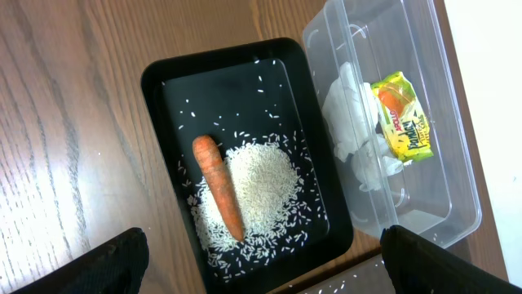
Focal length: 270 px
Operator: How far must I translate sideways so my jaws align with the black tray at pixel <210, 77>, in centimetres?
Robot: Best guess: 6.3 cm left.
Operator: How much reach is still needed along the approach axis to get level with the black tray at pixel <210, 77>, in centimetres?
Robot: It's 25.2 cm.
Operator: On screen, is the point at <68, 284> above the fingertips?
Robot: No.
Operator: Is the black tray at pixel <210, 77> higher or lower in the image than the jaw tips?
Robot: The black tray at pixel <210, 77> is higher in the image.
